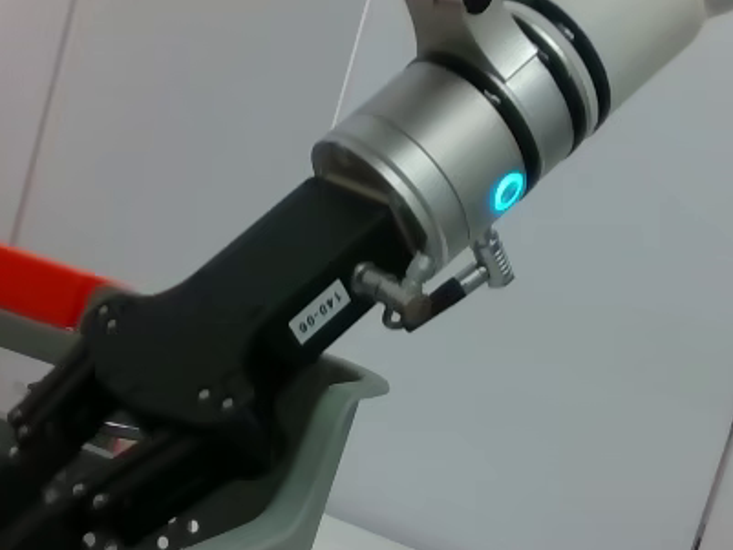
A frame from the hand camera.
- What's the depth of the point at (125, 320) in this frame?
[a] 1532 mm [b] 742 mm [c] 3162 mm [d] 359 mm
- d
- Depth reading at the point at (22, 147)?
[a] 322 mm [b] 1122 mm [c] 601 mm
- c
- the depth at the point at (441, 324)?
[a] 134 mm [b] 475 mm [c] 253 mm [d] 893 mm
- d
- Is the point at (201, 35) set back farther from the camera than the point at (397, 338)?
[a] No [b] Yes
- a
